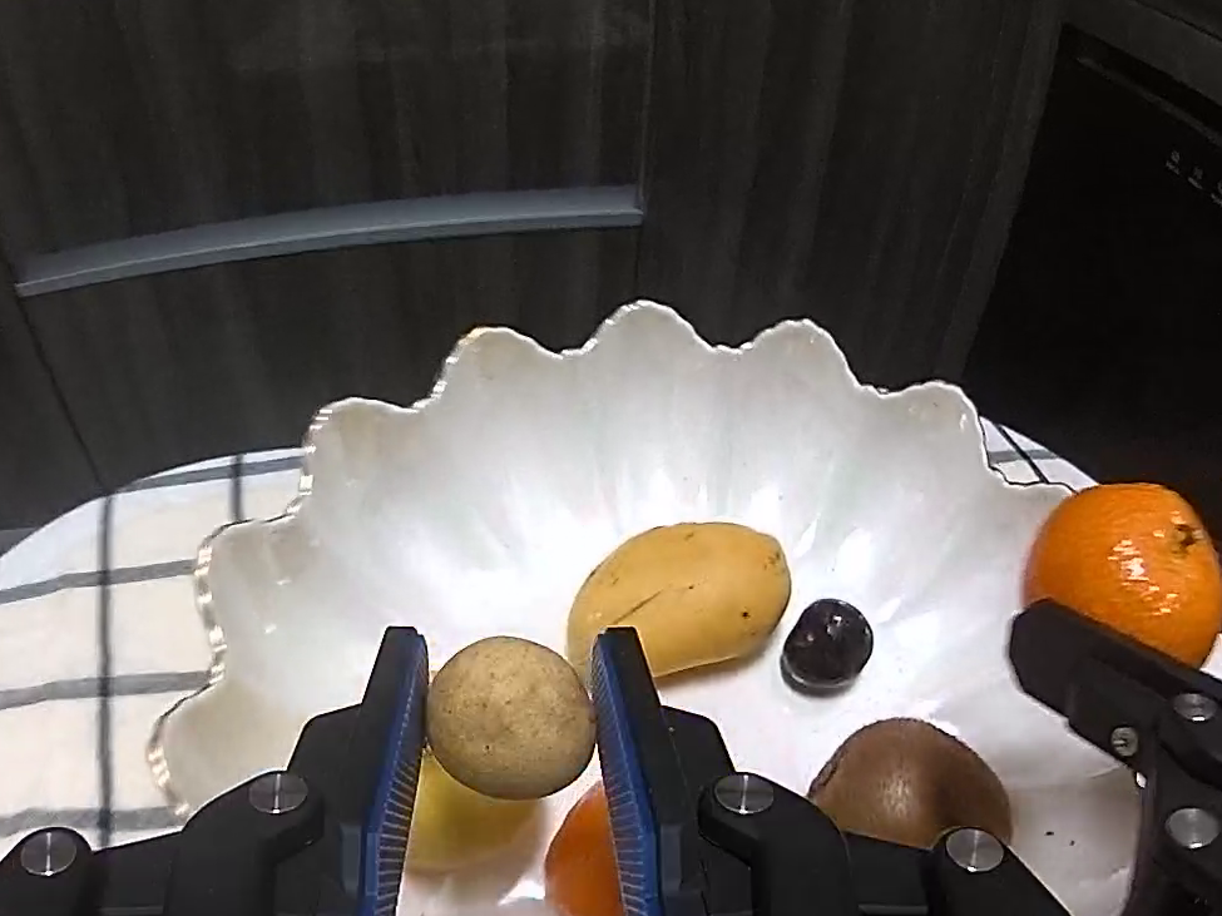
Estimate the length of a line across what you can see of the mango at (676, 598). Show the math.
Actual span ~ 4.8 cm
Opposite edges: (674, 525), (680, 674)
Apparent span = sqrt((680 - 674)**2 + (674 - 525)**2) = 149 px
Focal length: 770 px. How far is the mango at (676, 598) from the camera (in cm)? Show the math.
Distance = focal length * actual span / apparent span = 770 * 4.8 / 149 = 24.8 cm
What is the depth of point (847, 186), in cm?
66.1
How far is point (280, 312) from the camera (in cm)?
68.8
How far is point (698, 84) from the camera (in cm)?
58.3
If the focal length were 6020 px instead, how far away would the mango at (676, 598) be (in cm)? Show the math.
Distance = focal length * actual span / apparent span = 6020 * 4.8 / 149 = 193.9 cm
